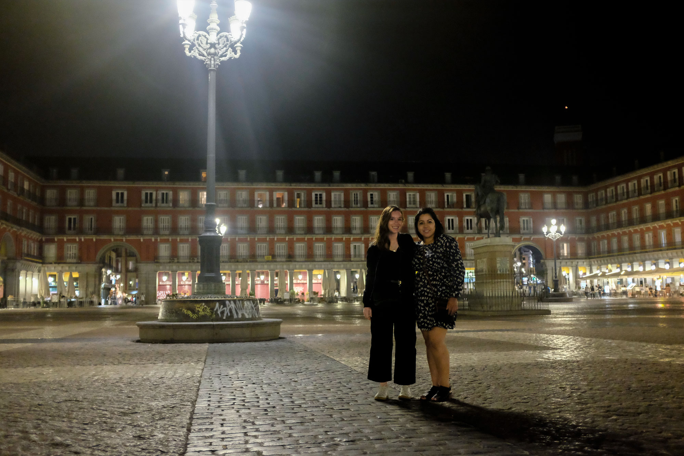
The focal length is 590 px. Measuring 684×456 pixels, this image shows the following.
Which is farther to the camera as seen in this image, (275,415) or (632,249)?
(632,249)

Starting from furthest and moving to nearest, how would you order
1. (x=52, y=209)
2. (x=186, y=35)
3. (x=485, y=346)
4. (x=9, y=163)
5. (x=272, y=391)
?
(x=52, y=209)
(x=9, y=163)
(x=186, y=35)
(x=485, y=346)
(x=272, y=391)

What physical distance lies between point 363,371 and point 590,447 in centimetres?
337

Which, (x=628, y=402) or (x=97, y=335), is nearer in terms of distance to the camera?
(x=628, y=402)

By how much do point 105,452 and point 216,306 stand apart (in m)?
7.82

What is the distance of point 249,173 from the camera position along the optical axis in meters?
57.1

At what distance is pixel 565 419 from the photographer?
392 cm

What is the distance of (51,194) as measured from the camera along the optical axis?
169 ft

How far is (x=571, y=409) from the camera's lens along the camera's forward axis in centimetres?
421

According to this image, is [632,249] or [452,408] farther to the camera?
[632,249]

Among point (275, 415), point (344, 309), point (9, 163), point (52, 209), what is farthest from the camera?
point (52, 209)

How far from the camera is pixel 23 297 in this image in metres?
45.2

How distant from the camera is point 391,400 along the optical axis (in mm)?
4699

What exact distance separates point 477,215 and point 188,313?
442 inches

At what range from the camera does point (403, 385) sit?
4.68 m

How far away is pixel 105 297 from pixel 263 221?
15.5m

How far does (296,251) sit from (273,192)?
599 centimetres

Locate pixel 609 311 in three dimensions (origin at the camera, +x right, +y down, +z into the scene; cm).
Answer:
(956, 296, 2105)

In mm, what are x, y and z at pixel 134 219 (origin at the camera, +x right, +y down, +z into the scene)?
(-18521, -733, 52688)

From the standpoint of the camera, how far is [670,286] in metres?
41.5

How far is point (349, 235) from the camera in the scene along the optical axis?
55.8 metres

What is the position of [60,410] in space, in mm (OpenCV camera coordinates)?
(-2094, 1358, 4387)

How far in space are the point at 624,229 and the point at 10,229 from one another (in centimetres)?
5047
